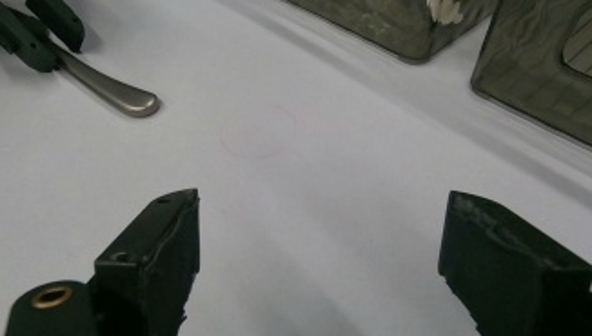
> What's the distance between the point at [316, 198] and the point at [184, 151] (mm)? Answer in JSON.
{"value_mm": 72}
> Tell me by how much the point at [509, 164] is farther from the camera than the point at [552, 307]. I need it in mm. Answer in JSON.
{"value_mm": 113}
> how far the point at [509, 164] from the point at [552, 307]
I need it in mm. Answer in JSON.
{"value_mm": 127}
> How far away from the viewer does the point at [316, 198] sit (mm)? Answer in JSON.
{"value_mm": 173}
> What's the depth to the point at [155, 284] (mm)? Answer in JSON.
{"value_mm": 68}
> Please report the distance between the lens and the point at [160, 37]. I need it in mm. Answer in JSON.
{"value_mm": 268}
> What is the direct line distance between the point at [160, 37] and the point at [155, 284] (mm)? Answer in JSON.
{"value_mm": 237}
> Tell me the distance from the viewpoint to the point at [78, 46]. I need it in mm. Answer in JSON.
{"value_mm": 256}
